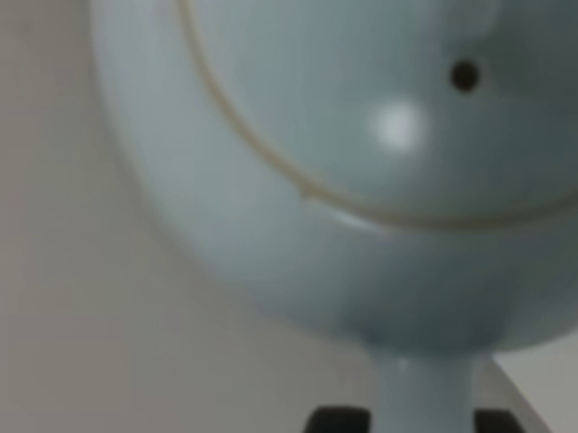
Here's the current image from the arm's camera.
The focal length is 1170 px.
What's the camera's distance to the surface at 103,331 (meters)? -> 0.316
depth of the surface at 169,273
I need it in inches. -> 12.7
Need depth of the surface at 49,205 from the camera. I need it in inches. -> 12.5
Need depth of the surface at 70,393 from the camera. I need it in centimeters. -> 31.0
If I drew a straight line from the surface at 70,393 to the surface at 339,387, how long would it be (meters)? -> 0.072
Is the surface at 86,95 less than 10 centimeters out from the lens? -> Nope
